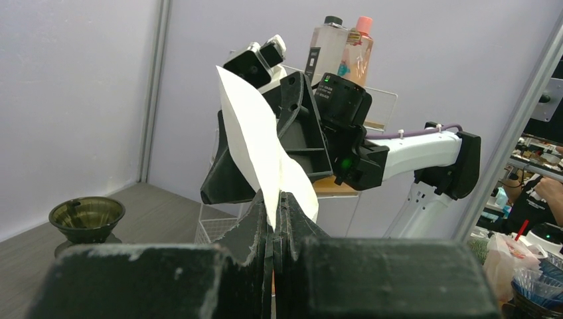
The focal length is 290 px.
- Find the distance between the surface at <265, 53> and the camera.
(A) 60.6 centimeters (B) 121.6 centimeters (C) 30.2 centimeters (D) 15.0 centimeters
- (C)
- Depth-wise, which is further back, the surface at <14, 149> or the surface at <215, 59>?
(A) the surface at <215, 59> (B) the surface at <14, 149>
- (A)
- Please report the distance between the lens and the surface at <128, 211>.
(A) 80.0 centimeters (B) 41.8 centimeters
- (A)
- Could you estimate how far the surface at <64, 204> is from the camera?
(A) 48.4 centimeters (B) 24.1 centimeters
- (A)
- What is the depth value of the surface at <438, 113>?
(A) 46.7 centimeters (B) 76.2 centimeters
- (B)
- Estimate the distance between the camera and the surface at <143, 75>.
(A) 47.2 centimeters (B) 87.9 centimeters (C) 13.6 centimeters (D) 25.3 centimeters
- (B)
- How far are the surface at <438, 113> and the surface at <14, 149> from each other?
(A) 158.3 centimeters (B) 99.2 centimeters
- (B)
- For the log: distance between the surface at <64, 204> and the surface at <265, 53>?
(A) 44.0 centimeters (B) 24.7 centimeters
- (A)
